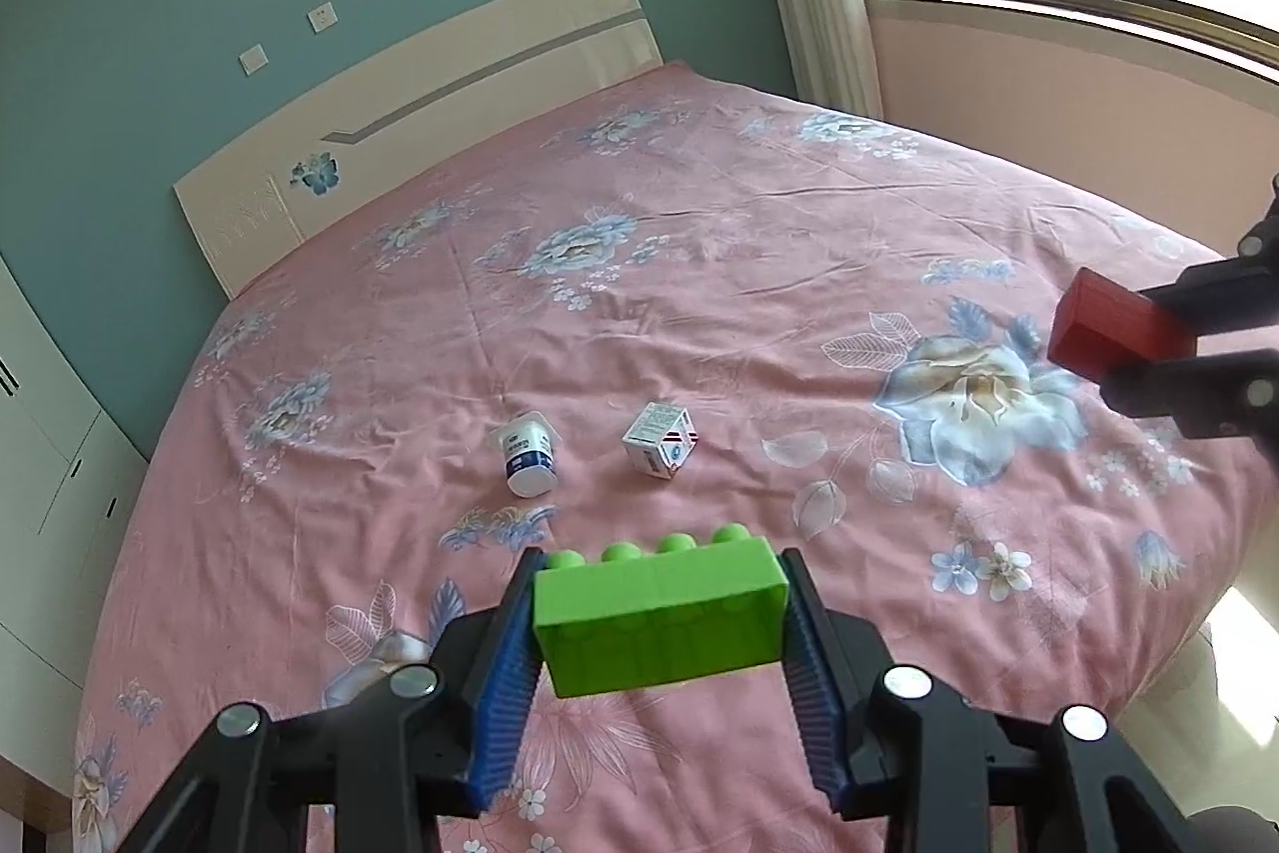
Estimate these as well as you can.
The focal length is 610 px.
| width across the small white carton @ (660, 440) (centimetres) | 6 |
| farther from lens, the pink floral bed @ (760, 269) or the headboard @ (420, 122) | headboard |
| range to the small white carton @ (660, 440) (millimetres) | 564 |
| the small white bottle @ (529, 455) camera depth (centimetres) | 59 |
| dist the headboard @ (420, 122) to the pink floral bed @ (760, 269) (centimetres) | 160 |
